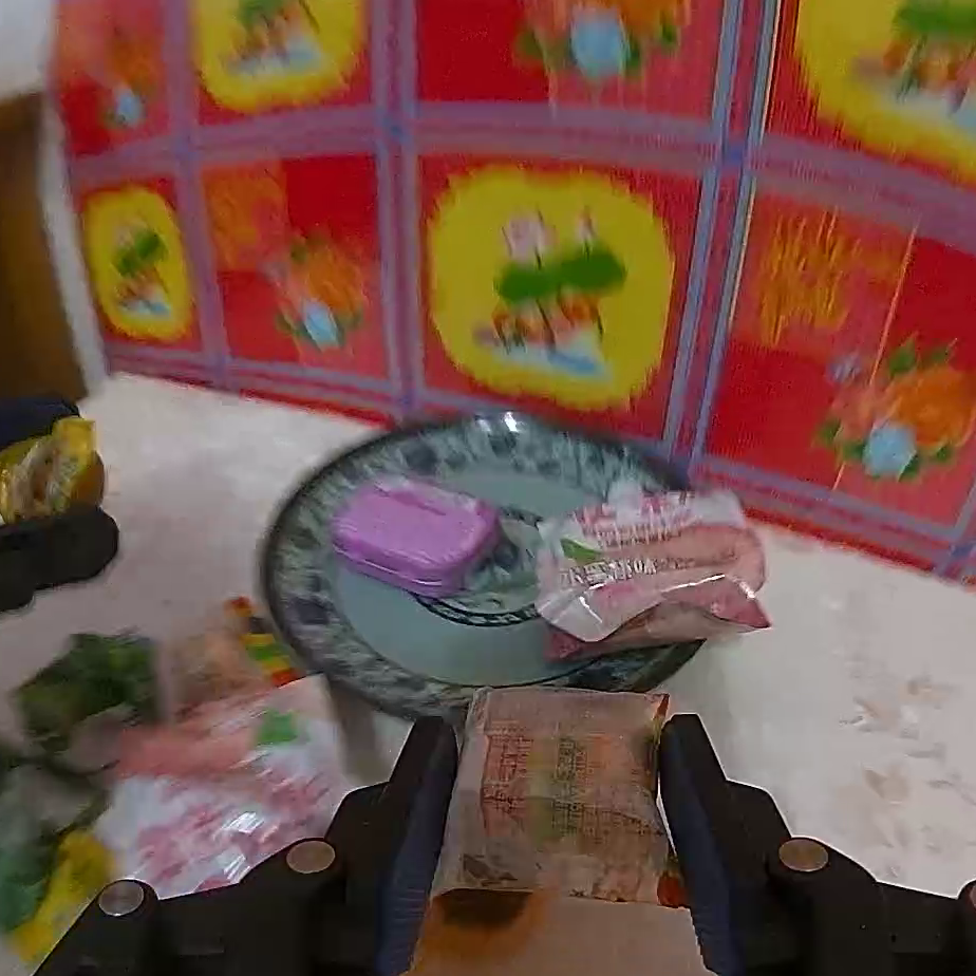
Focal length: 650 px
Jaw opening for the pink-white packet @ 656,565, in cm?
7.1 cm

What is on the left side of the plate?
It is a small purple object shaped like a rounded box.

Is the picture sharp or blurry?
Somewhat blurry

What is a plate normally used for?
A plate is normally used for holding or serving food.

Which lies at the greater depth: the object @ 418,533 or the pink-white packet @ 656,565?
the object @ 418,533

